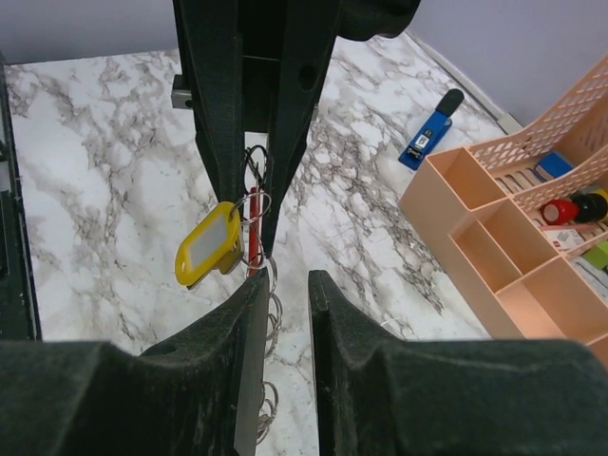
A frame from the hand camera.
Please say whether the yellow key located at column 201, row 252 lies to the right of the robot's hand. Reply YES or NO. NO
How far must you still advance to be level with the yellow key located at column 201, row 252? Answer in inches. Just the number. 0.5
